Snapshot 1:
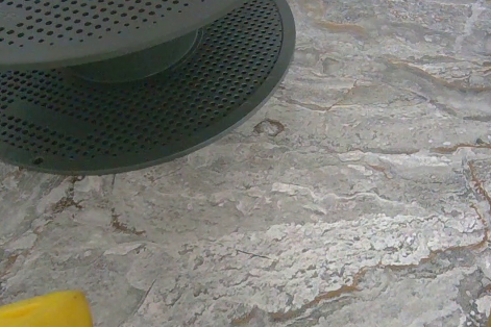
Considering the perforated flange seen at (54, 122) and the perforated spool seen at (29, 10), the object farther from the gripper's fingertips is the perforated flange.
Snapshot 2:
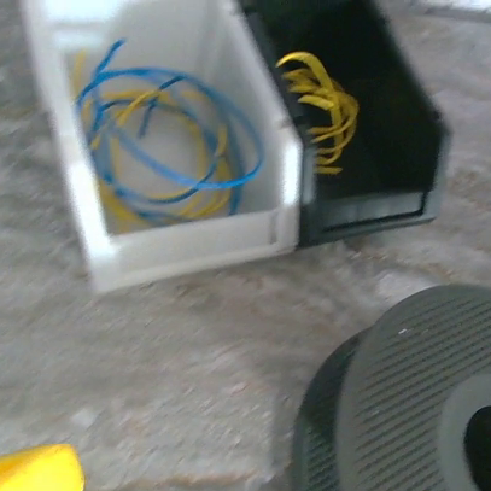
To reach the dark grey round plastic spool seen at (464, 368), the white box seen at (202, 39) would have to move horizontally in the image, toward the right.
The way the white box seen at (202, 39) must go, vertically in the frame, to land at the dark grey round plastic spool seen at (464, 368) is down.
